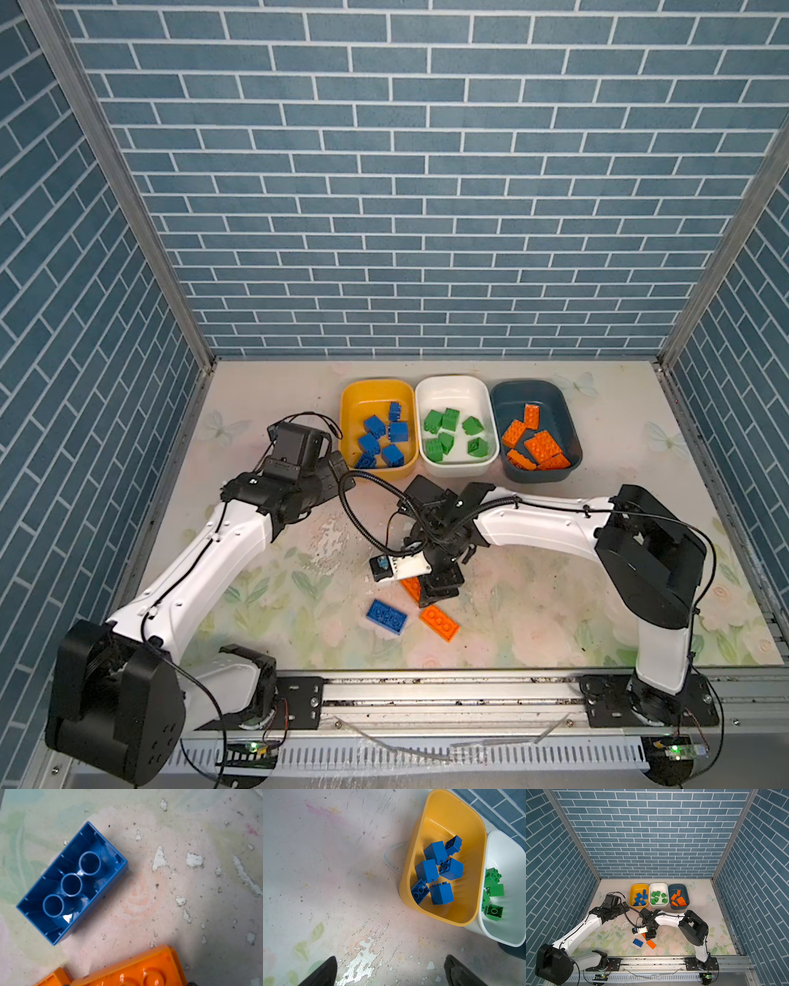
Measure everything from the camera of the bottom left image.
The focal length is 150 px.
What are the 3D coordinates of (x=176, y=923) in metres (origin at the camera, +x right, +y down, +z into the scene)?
(0.032, 0.025, 0.108)

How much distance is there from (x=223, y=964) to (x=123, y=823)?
117 mm

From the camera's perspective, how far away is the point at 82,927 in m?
0.109

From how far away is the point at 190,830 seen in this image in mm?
112

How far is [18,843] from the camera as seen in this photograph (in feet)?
0.372

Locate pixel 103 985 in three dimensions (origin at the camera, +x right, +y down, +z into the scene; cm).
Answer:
(-1.6, 5.3, 8.3)

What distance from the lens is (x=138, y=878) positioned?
110 mm

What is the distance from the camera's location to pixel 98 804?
114 millimetres

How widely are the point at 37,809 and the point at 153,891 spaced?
0.101 m

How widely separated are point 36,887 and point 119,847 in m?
0.059

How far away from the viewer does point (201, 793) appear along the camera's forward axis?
0.371 feet

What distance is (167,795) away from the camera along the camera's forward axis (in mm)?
113

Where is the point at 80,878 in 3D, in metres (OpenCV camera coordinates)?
(-0.030, -0.005, 0.089)

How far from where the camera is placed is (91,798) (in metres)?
0.114

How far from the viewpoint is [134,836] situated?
0.112 meters

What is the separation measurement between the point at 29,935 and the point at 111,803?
4.28 inches

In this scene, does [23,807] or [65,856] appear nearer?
[65,856]

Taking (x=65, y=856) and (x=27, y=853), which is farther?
(x=27, y=853)

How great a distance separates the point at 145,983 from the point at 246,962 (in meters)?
0.076

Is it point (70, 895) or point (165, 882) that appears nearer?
point (70, 895)

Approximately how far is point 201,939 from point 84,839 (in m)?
0.100
